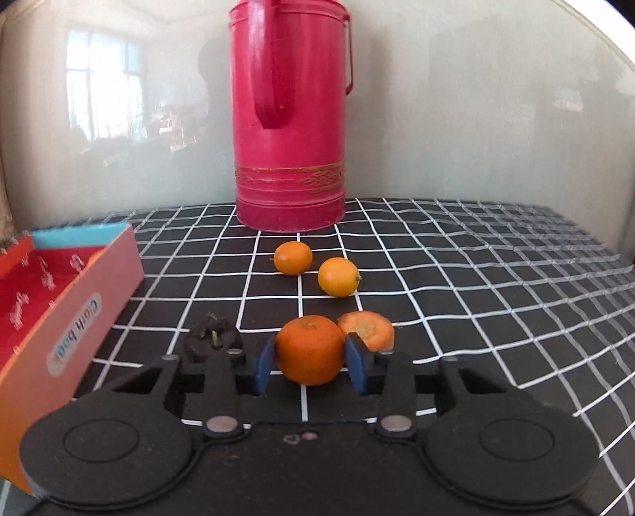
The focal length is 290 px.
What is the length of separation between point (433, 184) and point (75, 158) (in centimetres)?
66.9

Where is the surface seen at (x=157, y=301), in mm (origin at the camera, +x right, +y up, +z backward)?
(-132, -28, -230)

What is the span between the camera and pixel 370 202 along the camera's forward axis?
43.9 centimetres

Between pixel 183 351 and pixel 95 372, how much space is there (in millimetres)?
70

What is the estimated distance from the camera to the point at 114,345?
0.181 m

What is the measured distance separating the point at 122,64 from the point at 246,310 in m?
0.475

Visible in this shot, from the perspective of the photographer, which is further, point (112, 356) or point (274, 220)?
point (274, 220)

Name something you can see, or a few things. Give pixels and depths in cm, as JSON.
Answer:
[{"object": "dark shrivelled fruit", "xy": [214, 341], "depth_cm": 16.4}, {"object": "tall red thermos", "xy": [290, 119], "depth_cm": 28.3}, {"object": "round orange", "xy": [310, 349], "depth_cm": 13.0}]

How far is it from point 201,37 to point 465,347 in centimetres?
52.3

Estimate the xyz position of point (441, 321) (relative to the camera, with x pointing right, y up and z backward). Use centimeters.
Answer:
(9.9, -4.0, -20.7)

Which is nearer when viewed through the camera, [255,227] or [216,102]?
[255,227]

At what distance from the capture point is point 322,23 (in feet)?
0.766

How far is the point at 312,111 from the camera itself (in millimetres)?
286

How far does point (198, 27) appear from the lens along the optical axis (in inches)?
12.64

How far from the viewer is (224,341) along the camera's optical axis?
16.8 cm

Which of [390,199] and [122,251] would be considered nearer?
[122,251]

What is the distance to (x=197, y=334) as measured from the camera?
0.169m

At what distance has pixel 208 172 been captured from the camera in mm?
443
